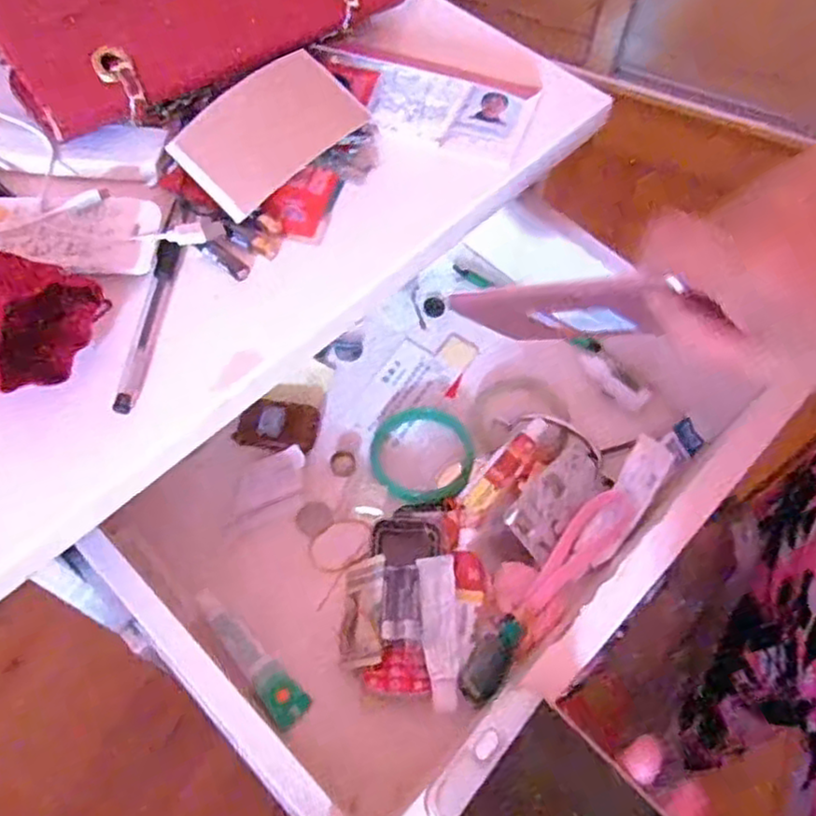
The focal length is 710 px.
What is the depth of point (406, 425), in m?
0.515
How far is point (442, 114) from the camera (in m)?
0.457
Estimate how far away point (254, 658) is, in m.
0.436
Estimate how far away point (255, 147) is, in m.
0.423
